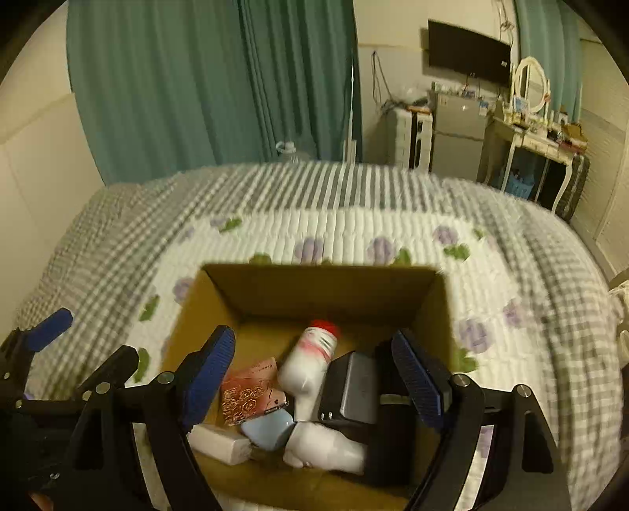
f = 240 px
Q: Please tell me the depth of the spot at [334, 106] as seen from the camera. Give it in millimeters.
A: 1763 millimeters
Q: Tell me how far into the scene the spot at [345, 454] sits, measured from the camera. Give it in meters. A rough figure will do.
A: 0.16 meters
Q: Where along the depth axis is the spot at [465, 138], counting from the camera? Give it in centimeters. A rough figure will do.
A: 132 centimeters
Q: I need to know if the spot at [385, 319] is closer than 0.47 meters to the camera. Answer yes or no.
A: yes
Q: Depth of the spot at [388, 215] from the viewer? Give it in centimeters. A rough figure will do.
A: 37 centimeters
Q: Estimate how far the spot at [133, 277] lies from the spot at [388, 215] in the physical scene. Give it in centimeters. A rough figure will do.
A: 42 centimeters
